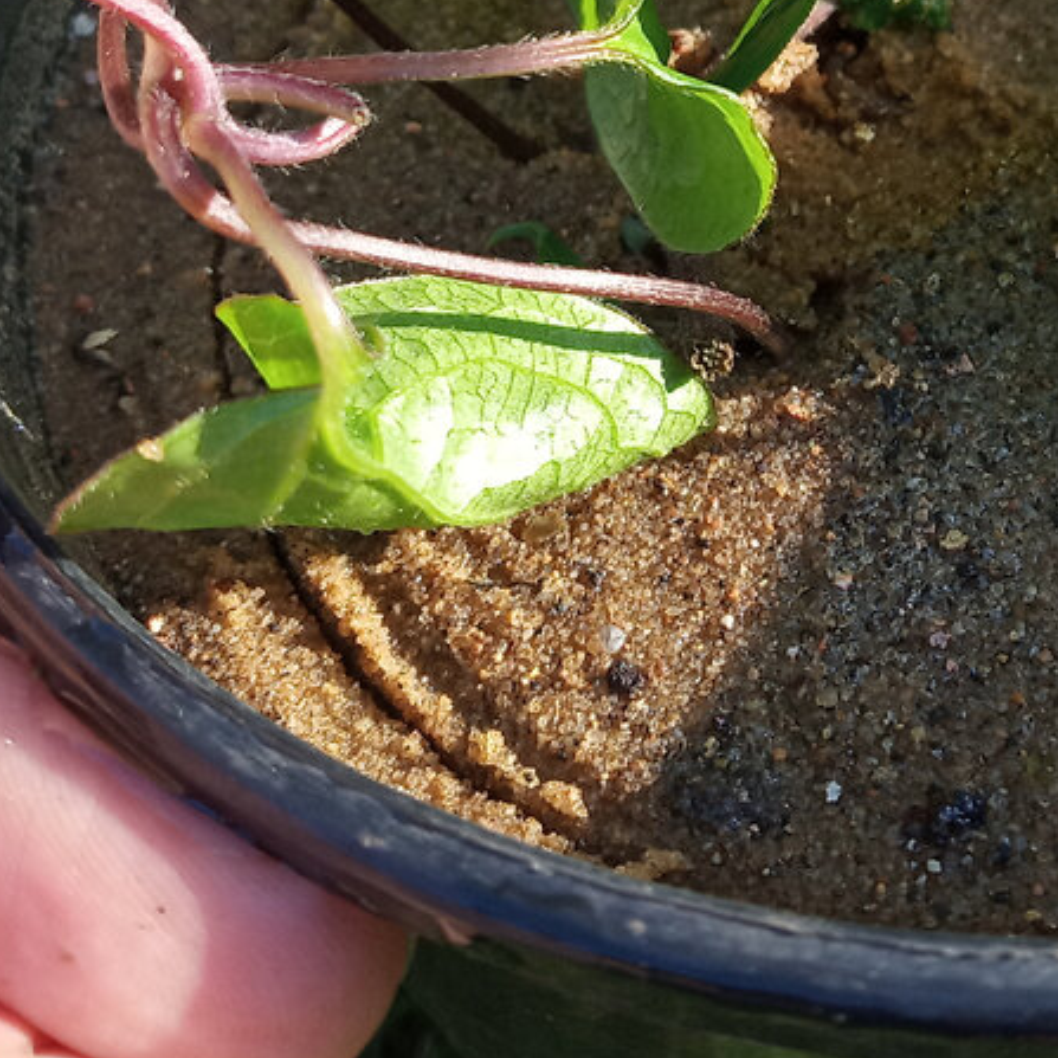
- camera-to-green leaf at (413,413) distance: 18.0 cm
